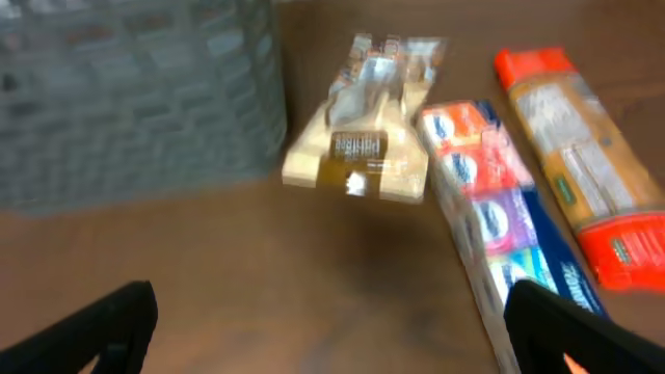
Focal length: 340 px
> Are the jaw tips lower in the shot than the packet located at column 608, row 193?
Yep
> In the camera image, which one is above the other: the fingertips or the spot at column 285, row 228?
The spot at column 285, row 228
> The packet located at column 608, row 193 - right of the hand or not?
Yep
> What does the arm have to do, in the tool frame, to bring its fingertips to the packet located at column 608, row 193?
9.9 in right, 2.4 in down, 8.0 in forward
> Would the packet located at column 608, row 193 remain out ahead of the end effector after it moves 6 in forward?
Yep
